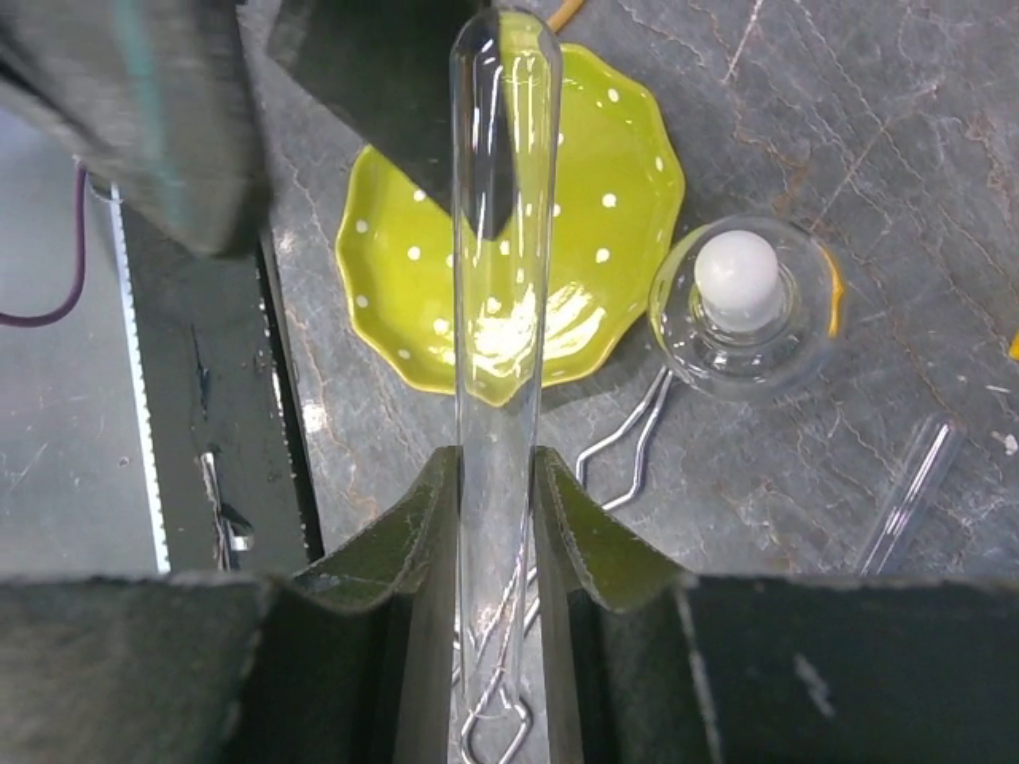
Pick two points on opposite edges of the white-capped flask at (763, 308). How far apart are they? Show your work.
Actual span ~ 7.6 cm
Edge pixels: (648, 304), (841, 311)
Apparent span = sqrt((841 - 648)**2 + (311 - 304)**2) = 193 px
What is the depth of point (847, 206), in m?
0.286
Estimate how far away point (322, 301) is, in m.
0.395
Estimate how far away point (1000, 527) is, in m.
0.254
